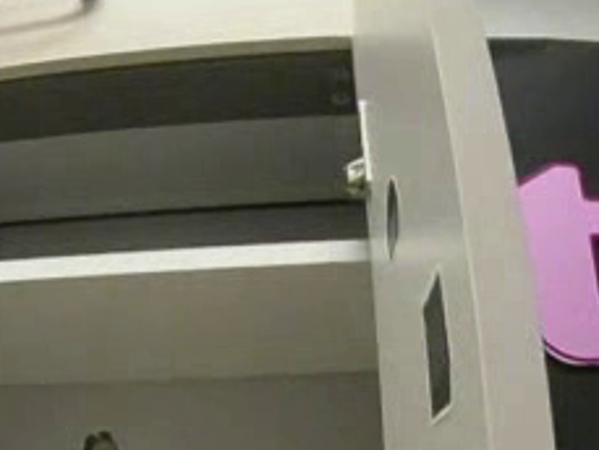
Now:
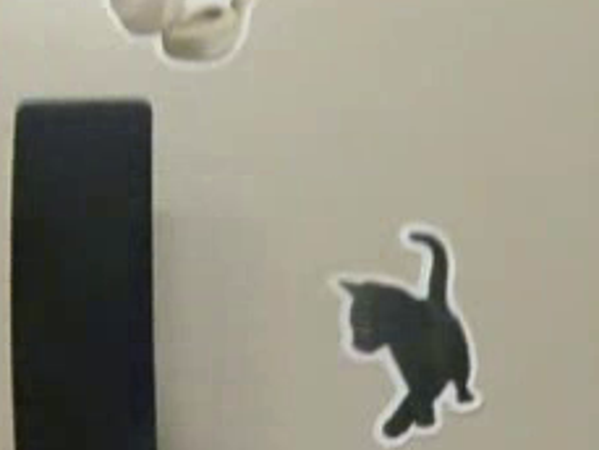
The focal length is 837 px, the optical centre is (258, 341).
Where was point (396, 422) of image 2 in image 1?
out of view
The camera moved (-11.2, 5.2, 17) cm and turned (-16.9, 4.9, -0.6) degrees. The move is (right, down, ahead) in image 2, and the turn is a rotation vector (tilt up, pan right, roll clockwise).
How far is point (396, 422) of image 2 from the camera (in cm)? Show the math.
Same point in image 1: out of view, so can't triangulate
Estimated depth ≈ 20.7 cm
